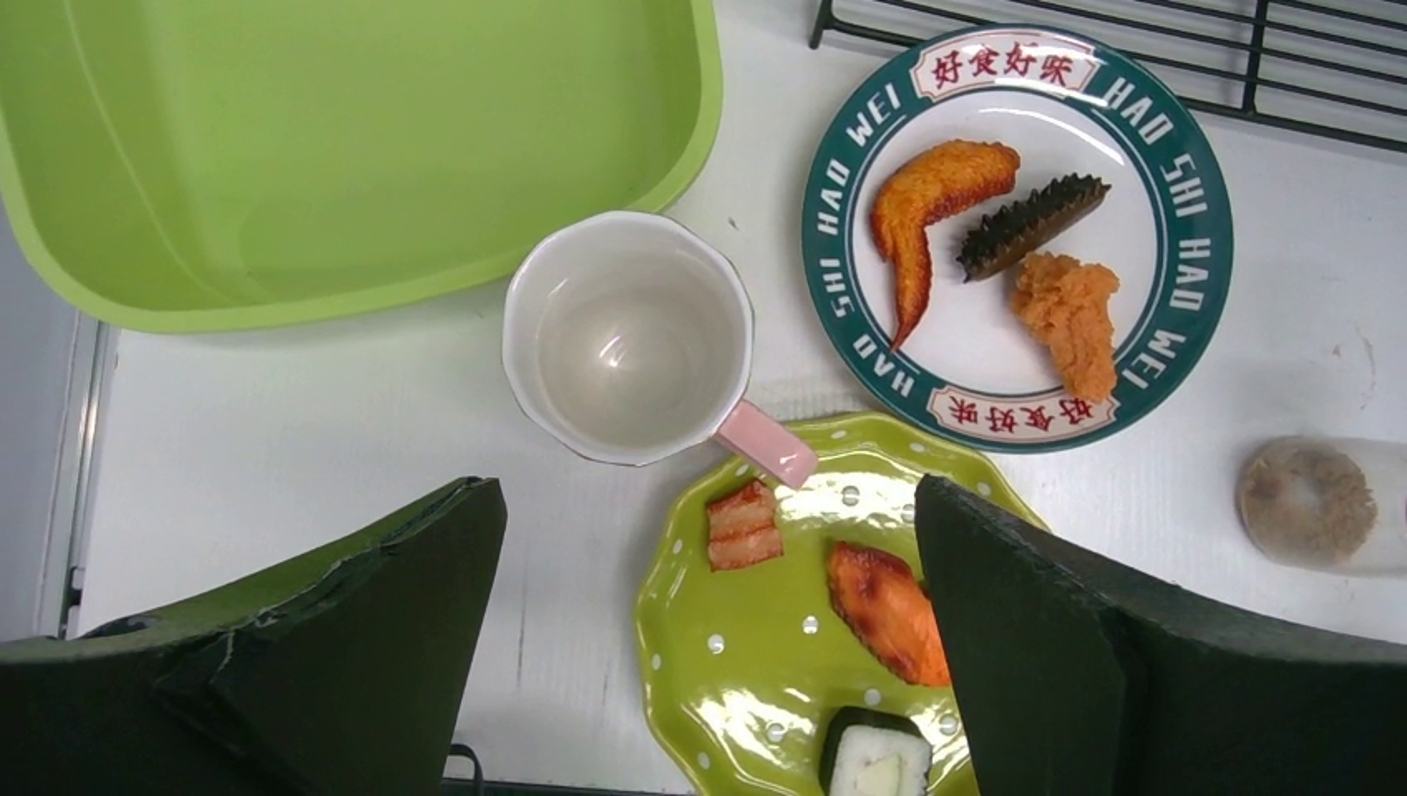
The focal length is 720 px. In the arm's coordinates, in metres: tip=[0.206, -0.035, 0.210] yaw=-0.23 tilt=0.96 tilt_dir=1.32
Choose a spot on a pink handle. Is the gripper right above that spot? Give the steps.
Pink handle: pixel (769, 443)
Where the gripper would land: (702, 480)
Error right in the picture ≈ 0.023 m
Error up in the picture ≈ 0.013 m
Picture right, in the arm's axes = (cos(yaw), sin(yaw)) = (cos(-0.23), sin(-0.23)) = (0.974, -0.228)
Picture up, in the arm's axes = (-sin(yaw), cos(yaw)) = (0.228, 0.974)
Move = error right × picture right + error up × picture up = 0.023 × (0.974, -0.228) + 0.013 × (0.228, 0.974) = (0.025, 0.007) m
Target = tip + move = (0.206, -0.035) + (0.025, 0.007) = (0.231, -0.028) m
Distance to move = √(0.025² + 0.007²) = 0.026 m
Lined up (within 0.02 m)? 0.026 ≥ 0.02, so no
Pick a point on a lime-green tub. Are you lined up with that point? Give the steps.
Lime-green tub: pixel (332, 133)
Where the gripper would land: (702, 480)
Error right in the picture ≈ -0.185 m
Error up in the picture ≈ 0.170 m
Picture right, in the arm's axes = (cos(yaw), sin(yaw)) = (cos(-0.23), sin(-0.23)) = (0.974, -0.228)
Picture up, in the arm's axes = (-sin(yaw), cos(yaw)) = (0.228, 0.974)
Move = error right × picture right + error up × picture up = -0.185 × (0.974, -0.228) + 0.170 × (0.228, 0.974) = (-0.141, 0.208) m
Target = tip + move = (0.206, -0.035) + (-0.141, 0.208) = (0.065, 0.173) m
Distance to move = √((-0.141)² + 0.208²) = 0.251 m
Lined up (within 0.02 m)? 0.251 ≥ 0.02, so no
